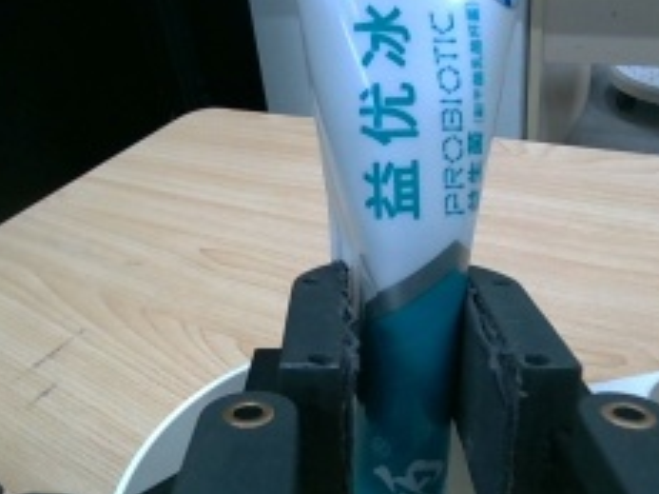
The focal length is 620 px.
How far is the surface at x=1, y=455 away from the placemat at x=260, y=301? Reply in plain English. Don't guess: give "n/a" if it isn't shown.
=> n/a
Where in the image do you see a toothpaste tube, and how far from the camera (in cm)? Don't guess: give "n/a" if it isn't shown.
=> x=415, y=107, 8.2 centimeters
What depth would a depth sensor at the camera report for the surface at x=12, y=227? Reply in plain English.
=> Looks like 41.8 centimeters.
